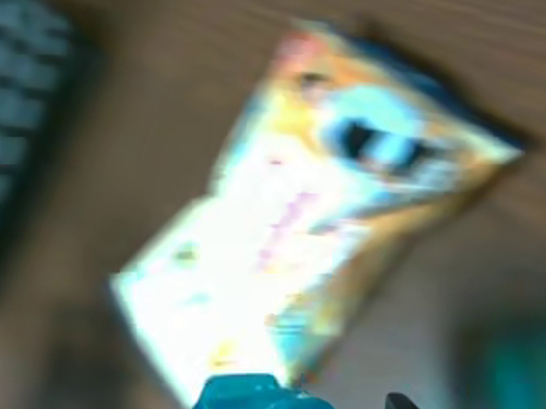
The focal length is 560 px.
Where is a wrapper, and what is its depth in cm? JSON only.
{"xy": [358, 153], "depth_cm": 25.8}
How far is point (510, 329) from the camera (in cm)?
23.7
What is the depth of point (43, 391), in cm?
45.3
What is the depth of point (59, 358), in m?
0.447
